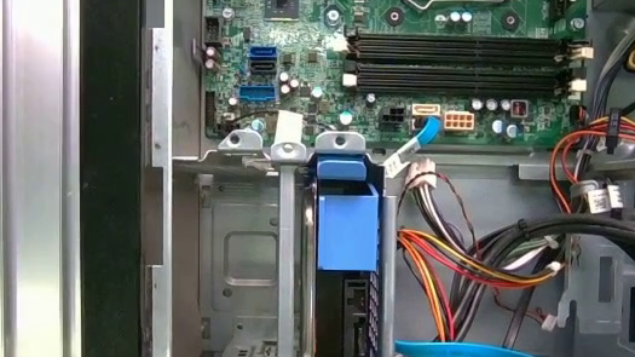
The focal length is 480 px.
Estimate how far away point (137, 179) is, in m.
0.150
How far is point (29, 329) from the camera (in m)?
0.325
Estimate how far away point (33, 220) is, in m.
0.323
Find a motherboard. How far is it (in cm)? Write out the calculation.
Pixel: (371, 23)
Opposite edges: (205, 29), (584, 29)
Apparent span = 584 - 205 = 379 px
True span: about 24.5 cm
Depth = focal length * true span / apparent span = 480 * 24.5 / 379 = 31.0 cm
